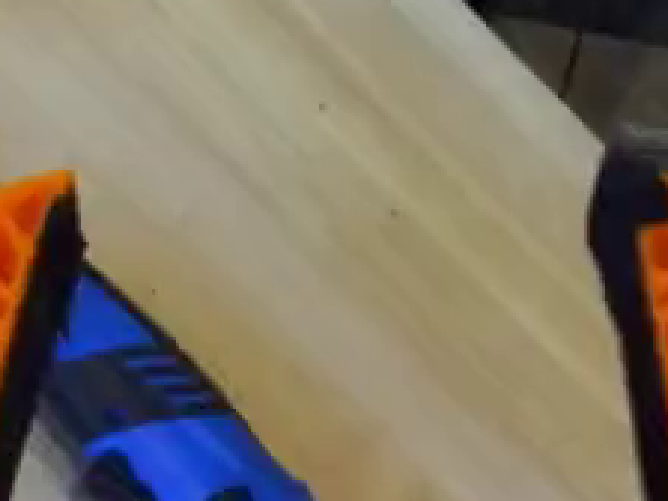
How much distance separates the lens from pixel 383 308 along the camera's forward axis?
0.45m

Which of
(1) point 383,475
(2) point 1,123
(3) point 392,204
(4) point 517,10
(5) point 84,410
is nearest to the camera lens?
(5) point 84,410

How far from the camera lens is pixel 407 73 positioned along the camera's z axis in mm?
503

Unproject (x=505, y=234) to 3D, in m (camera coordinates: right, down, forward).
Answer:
(0.079, -0.008, 0.505)

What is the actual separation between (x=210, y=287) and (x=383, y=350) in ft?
0.26

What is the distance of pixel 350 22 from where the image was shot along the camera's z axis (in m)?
0.49

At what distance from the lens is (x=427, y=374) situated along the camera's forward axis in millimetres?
450

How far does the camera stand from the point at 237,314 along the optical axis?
0.41m

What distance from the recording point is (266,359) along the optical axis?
407 millimetres

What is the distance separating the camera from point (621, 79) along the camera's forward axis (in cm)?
190.6

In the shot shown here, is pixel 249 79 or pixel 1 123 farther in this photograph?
pixel 249 79

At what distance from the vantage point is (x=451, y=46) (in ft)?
1.73

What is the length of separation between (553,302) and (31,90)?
256mm

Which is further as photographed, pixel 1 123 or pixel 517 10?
pixel 517 10

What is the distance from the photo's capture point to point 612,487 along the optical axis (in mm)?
492

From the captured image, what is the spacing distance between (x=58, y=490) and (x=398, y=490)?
0.14 metres

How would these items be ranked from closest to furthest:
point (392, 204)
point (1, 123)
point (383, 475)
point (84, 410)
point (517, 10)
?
1. point (84, 410)
2. point (1, 123)
3. point (383, 475)
4. point (392, 204)
5. point (517, 10)

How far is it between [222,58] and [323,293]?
0.343ft

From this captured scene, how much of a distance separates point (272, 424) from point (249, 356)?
2.6 centimetres

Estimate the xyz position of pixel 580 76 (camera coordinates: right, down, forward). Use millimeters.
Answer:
(415, -296, 1838)

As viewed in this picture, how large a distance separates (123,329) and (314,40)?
0.19 metres

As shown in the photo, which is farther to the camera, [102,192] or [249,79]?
[249,79]

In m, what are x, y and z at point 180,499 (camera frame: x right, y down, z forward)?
(-0.045, 0.073, 0.327)
